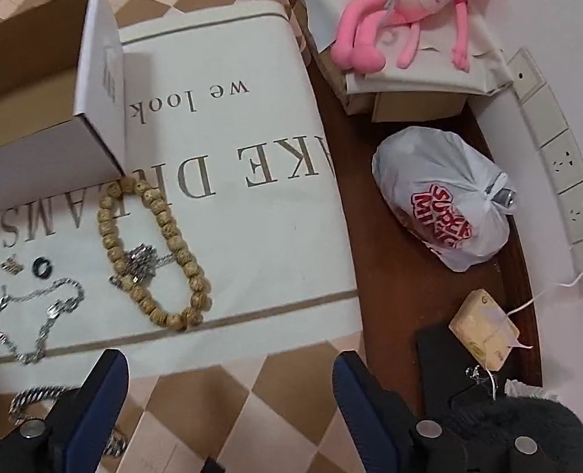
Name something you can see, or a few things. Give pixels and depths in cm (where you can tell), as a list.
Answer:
- bead bracelet (151, 251)
- pink plush toy (414, 6): 58.2 cm
- white plastic bag (449, 199): 53.7 cm

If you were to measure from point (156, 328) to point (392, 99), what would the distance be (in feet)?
1.922

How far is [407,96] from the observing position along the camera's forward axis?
0.608 m

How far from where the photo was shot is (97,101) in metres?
0.156

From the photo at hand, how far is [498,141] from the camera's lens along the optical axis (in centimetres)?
65.3

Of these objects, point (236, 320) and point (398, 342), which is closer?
point (236, 320)

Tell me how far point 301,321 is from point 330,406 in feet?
0.167

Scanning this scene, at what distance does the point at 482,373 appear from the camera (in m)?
0.615

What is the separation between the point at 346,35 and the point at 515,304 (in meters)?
0.620

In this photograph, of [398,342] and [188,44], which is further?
[398,342]

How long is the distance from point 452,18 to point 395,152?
0.329 metres

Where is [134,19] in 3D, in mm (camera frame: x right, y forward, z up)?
(-123, 246, 189)

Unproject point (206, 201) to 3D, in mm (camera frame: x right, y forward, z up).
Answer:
(-49, 207, 21)

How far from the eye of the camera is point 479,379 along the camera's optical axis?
61.3 cm

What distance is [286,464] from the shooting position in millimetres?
172

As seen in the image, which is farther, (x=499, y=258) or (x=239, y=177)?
(x=499, y=258)

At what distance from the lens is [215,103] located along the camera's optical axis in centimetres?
22.8

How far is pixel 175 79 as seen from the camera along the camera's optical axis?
0.756 ft
